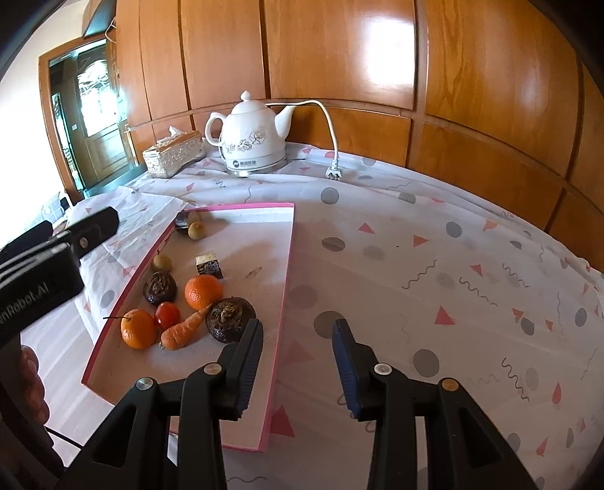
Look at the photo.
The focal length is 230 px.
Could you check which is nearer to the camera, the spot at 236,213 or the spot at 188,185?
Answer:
Between the spot at 236,213 and the spot at 188,185, the one more in the foreground is the spot at 236,213.
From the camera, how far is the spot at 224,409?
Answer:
The estimated depth of the spot at 224,409 from the camera is 6.2 centimetres.
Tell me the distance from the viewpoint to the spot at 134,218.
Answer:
From the lens, the spot at 134,218 is about 40.9 centimetres away.
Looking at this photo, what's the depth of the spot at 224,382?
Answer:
The distance from the camera to the spot at 224,382 is 7.2 centimetres.
